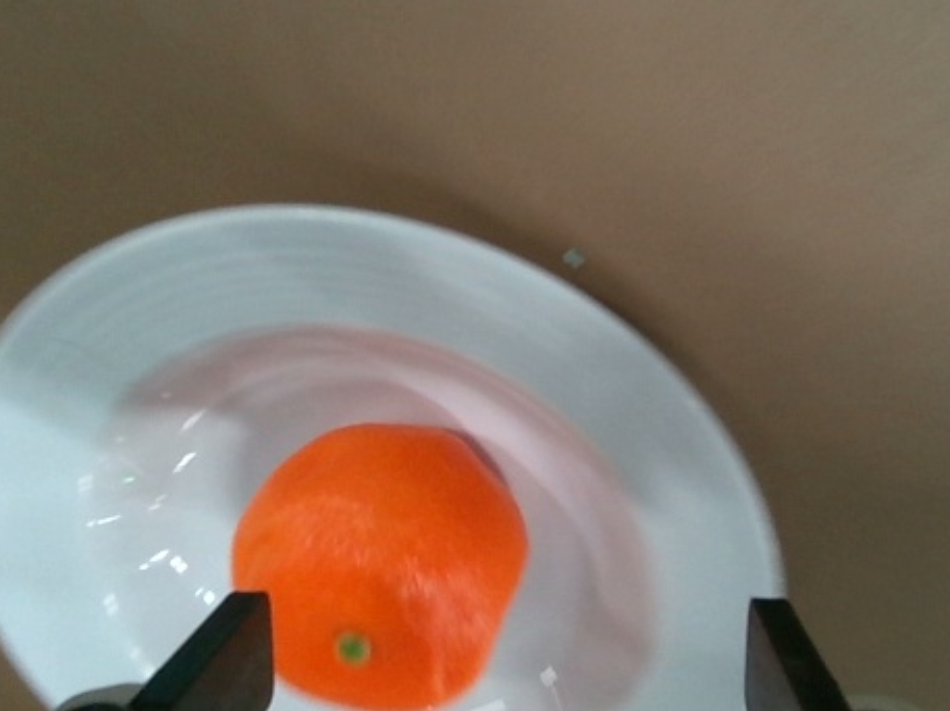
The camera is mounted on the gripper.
Q1. Across and up/down, how far is the plate seen at x=576, y=371 from where the TCP is pointing?
A1. The horizontal and vertical correction to target the plate seen at x=576, y=371 is 0.01 metres right and 0.05 metres up.

Q2. how far in front of the tool tip is the plate seen at x=576, y=371, along the approach
A2. The along-axis distance from the fingertips to the plate seen at x=576, y=371 works out to 0.02 metres.

